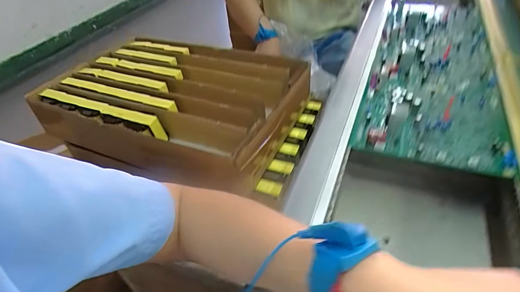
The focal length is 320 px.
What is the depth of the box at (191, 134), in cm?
49.3
